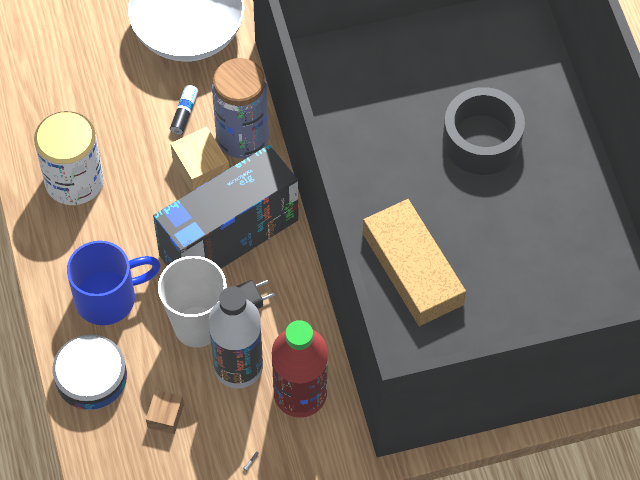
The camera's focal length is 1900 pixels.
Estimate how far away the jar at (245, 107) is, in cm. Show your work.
Physical size ≈ 6.4 cm
Edge pixels: (214, 109), (267, 106)
Size in pixels = √((267 - 214)² + (109 - 106)²) = 53 px
Distance from the camera = focal length · physical size / size in pixels = 1900 · 6.4 / 53 = 229.4 cm
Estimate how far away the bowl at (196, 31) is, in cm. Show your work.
Physical size ≈ 13.3 cm
Edge pixels: (134, 31), (237, 31)
Size in pixels = 237 - 134 = 103 px
Distance from the camera = focal length · physical size / size in pixels = 1900 · 13.3 / 103 = 245.3 cm
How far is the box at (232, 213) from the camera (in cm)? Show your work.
Physical size ≈ 19.2 cm
Edge pixels: (161, 257), (294, 176)
Size in pixels = √((294 - 161)² + (257 - 176)²) = 156 px
Distance from the camera = focal length · physical size / size in pixels = 1900 · 19.2 / 156 = 233.8 cm
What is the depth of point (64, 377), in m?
2.21
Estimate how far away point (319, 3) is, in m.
2.42
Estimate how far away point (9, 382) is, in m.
2.99
